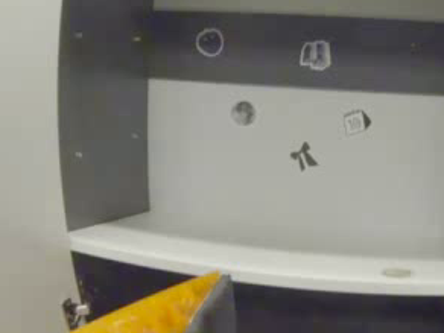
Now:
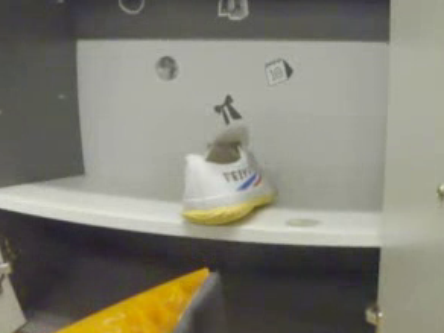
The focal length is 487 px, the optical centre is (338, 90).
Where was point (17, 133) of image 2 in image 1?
[93, 171]
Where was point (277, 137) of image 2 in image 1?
[354, 186]
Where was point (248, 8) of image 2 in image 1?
[330, 58]
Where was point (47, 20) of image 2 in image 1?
[120, 56]
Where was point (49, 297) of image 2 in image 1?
out of view
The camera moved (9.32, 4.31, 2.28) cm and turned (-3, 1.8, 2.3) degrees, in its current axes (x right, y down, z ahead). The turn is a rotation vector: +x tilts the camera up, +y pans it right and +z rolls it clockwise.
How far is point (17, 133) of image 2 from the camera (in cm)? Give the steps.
Match in image 1: (93, 171)
Lens distortion: too large to triangulate
Estimated depth: about 54.2 cm
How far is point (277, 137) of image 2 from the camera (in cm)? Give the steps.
Match in image 1: (354, 186)
Lens distortion: too large to triangulate
Estimated depth: about 72.2 cm
